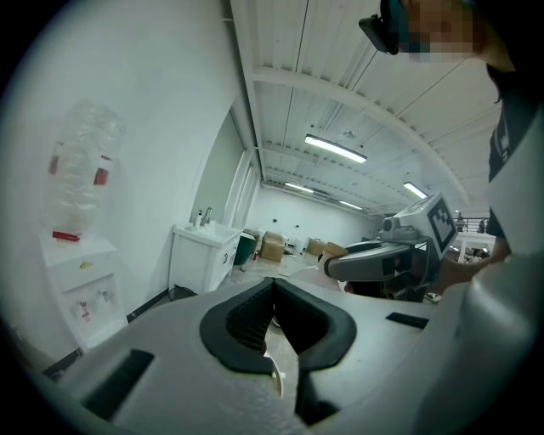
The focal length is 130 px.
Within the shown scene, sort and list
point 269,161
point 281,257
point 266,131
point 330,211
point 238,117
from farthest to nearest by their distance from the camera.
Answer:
point 330,211 > point 269,161 > point 281,257 > point 266,131 > point 238,117

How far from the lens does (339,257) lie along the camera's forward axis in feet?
0.456

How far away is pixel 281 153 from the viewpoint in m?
3.031

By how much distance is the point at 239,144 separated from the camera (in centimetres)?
250.2

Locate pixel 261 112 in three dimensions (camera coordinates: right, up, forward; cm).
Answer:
(-18.3, 191.4, 199.9)

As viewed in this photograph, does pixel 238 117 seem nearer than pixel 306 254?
Yes

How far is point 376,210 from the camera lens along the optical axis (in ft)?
14.884

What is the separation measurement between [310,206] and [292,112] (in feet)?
12.025

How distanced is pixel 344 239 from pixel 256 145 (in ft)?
16.065

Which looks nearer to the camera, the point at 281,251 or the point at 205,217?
the point at 205,217

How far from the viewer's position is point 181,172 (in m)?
0.976

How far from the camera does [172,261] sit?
1.051 metres

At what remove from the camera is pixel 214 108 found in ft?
3.474

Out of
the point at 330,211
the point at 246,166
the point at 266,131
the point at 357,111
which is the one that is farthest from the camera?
the point at 330,211

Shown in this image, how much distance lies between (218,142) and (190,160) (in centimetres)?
81.2

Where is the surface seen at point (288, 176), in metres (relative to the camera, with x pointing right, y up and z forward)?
(0.633, 1.439, 4.549)

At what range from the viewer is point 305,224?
5.010 meters

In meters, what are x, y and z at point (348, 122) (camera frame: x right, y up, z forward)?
(1.271, 1.522, 1.637)

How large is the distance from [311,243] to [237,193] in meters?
4.155

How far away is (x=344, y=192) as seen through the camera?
4572 mm

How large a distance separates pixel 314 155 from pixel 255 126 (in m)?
1.682

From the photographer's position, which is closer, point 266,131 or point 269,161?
point 266,131

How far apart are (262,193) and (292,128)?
9.720 feet
